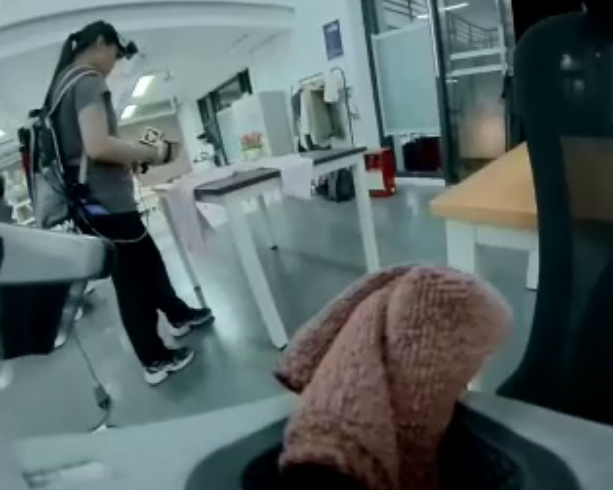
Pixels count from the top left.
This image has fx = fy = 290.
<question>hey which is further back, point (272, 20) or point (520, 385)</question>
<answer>Point (272, 20).</answer>
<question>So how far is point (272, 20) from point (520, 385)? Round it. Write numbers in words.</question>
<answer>Four hundred thirty-five centimetres.</answer>
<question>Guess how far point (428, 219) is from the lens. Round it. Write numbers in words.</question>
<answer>Two hundred twenty-four centimetres.</answer>
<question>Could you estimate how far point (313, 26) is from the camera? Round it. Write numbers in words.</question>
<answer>Three hundred eighteen centimetres.</answer>
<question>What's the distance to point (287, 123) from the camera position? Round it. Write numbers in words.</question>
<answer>Four hundred three centimetres.</answer>
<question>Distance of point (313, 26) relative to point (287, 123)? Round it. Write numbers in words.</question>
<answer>One hundred thirty-three centimetres.</answer>
